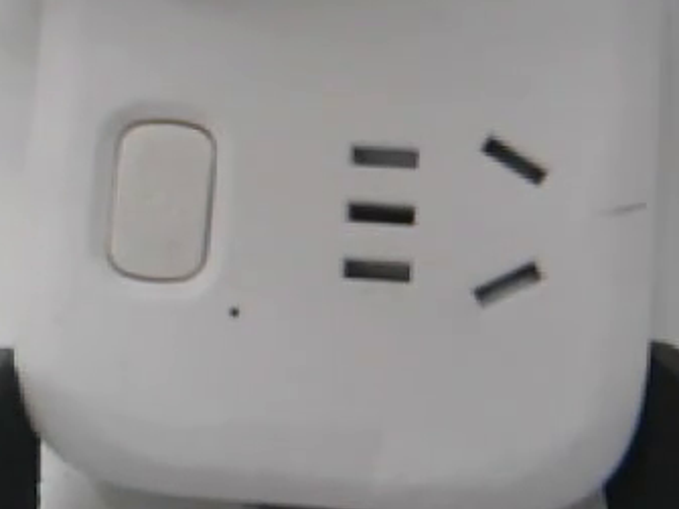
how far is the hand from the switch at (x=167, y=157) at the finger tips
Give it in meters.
Roughly 0.041 m.

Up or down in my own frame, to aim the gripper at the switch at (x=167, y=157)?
Up.

